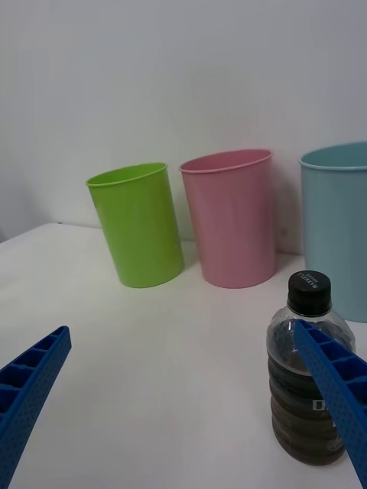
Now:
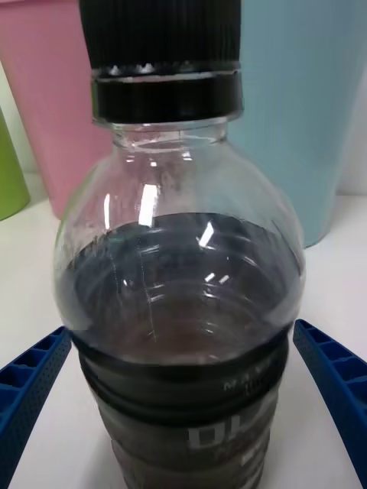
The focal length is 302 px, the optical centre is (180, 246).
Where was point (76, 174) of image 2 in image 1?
[226, 257]
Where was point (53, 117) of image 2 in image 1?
[216, 225]
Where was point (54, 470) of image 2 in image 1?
[238, 427]
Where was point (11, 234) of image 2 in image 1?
[180, 290]
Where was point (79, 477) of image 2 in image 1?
[251, 432]
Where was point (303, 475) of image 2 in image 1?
out of view
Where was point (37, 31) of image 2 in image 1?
[215, 184]
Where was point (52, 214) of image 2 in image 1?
[203, 276]
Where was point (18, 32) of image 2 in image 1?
[204, 184]
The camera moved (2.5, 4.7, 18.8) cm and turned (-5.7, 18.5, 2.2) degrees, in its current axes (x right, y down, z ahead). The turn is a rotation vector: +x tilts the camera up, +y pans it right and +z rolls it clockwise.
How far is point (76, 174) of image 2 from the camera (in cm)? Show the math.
Same point in image 1: (226, 257)
Lens distortion: small
Corrected for the turn = (226, 257) rotated by (5.7, -18.5, -2.2) degrees = (127, 227)
Disparity in y = 227 − 174 = 53 px
Pixels from centre = 227 − 246 = -19 px
Depth = (focal length × move down − pixels from centre × move ahead) / disparity = (302 × 4.7 − (-19) × 18.8) / 53 = (1419.4 − (-357.2)) / 53 = 1776.6 / 53 = 33.5 cm
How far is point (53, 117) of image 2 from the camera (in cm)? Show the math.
Same point in image 1: (216, 225)
Lens distortion: small
Corrected for the turn = (216, 225) rotated by (5.7, -18.5, -2.2) degrees = (116, 194)
Disparity in y = 194 − 117 = 77 px
Pixels from centre = 194 − 246 = -52 px
Depth = (focal length × move down − pixels from centre × move ahead) / disparity = (302 × 4.7 − (-52) × 18.8) / 77 = (1419.4 − (-977.6)) / 77 = 2397 / 77 = 31.1 cm
